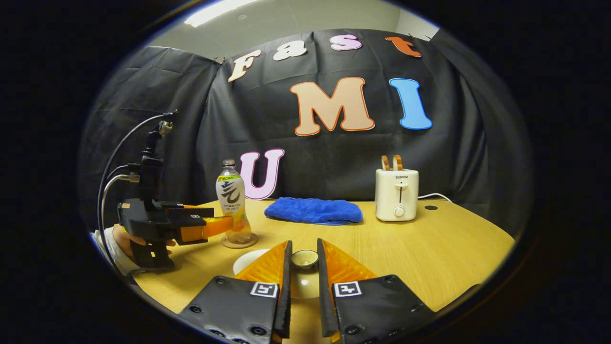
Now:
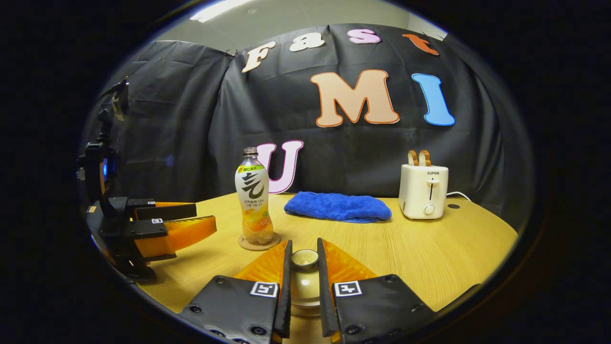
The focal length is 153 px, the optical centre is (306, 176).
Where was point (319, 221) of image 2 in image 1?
[295, 224]
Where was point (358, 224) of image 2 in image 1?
[331, 226]
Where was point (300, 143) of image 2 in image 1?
[282, 151]
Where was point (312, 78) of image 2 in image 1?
[292, 88]
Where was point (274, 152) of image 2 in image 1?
[257, 160]
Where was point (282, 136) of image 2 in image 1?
[265, 145]
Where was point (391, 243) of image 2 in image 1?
[360, 244]
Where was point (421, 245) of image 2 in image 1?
[389, 245]
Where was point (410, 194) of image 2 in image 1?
[381, 197]
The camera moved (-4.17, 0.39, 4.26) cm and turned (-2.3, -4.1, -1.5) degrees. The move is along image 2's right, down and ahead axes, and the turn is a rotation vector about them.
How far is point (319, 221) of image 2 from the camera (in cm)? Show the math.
Match in image 1: (295, 224)
Lens distortion: too large to triangulate
Depth: about 41.1 cm
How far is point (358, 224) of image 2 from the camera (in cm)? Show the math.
Match in image 1: (331, 226)
Lens distortion: too large to triangulate
Depth: about 37.6 cm
